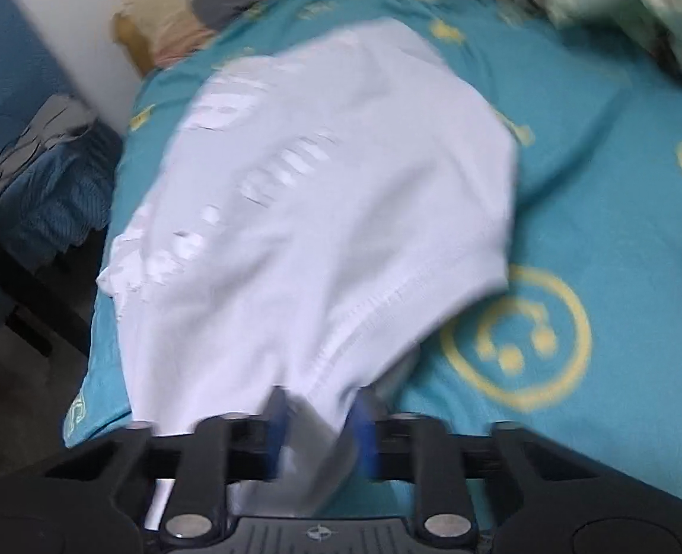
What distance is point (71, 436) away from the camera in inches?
11.52

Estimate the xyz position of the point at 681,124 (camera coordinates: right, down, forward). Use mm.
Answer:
(274, -124, 261)

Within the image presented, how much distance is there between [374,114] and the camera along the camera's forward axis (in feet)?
0.794

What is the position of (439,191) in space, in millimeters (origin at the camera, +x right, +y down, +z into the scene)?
(48, -41, 209)

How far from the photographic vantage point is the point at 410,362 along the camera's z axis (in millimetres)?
190

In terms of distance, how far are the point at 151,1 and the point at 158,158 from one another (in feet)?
2.100

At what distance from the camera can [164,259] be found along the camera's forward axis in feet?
0.650

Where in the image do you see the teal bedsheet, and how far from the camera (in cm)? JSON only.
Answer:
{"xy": [642, 246], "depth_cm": 20.1}

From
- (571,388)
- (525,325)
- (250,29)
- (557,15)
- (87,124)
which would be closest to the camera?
(571,388)

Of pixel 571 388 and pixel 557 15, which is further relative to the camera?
pixel 557 15

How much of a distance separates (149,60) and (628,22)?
3.360 ft

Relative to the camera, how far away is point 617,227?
215mm

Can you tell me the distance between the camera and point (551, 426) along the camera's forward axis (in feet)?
0.538

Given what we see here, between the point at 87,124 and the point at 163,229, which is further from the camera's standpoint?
the point at 87,124

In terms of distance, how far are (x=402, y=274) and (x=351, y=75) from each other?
15.1cm

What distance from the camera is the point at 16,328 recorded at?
3.133ft

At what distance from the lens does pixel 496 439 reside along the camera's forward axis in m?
0.090
